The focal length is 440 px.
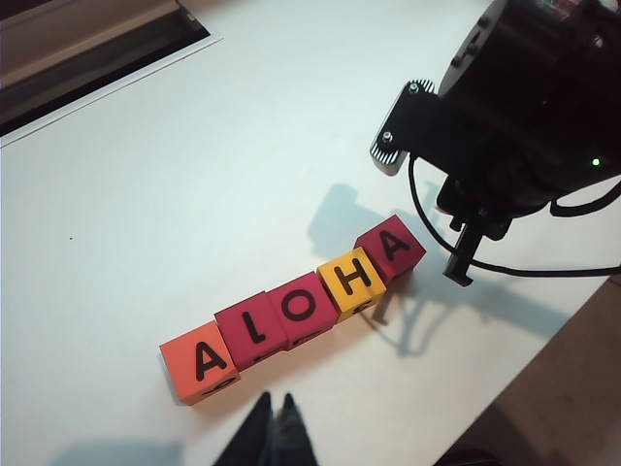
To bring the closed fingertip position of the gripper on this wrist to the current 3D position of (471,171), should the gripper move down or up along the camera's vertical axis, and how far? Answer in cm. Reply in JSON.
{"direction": "up", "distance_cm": 8.3}

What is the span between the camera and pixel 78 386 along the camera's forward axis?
410 mm

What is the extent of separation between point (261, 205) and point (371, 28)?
32.8 centimetres

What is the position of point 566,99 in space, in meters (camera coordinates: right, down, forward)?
(0.118, -0.064, 0.211)

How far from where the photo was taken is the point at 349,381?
1.415 feet

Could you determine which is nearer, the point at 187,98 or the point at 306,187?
the point at 306,187

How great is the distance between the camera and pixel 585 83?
20.5 cm

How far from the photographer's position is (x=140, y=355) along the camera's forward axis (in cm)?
42.6

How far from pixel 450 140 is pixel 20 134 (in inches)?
19.27

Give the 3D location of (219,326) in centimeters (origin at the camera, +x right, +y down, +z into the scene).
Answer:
(-8.9, 8.3, 39.4)

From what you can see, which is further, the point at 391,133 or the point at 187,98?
the point at 187,98

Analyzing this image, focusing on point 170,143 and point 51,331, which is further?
point 170,143

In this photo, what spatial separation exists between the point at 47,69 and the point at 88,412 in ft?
1.401

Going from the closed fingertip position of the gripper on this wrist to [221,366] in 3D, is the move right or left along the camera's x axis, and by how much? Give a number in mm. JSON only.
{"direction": "left", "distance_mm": 74}

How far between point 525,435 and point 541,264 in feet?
2.836

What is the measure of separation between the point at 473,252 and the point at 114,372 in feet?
1.117

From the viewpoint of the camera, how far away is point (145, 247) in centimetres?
47.2

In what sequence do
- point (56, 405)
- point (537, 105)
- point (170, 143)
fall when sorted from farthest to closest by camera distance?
1. point (170, 143)
2. point (56, 405)
3. point (537, 105)

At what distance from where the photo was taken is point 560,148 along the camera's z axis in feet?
0.746

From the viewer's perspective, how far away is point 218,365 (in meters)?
0.379

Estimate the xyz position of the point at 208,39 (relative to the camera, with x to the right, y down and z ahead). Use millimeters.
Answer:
(-151, -266, 605)

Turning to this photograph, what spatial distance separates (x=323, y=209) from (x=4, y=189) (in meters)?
0.353

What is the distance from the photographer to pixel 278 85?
58.1cm

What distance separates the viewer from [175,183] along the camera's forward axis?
0.508 m

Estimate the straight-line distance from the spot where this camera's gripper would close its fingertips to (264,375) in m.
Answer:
0.349

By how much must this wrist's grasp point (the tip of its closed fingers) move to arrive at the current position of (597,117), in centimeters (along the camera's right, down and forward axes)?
(14.3, -9.4, 11.7)

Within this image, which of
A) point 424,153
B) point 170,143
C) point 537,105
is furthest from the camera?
point 170,143
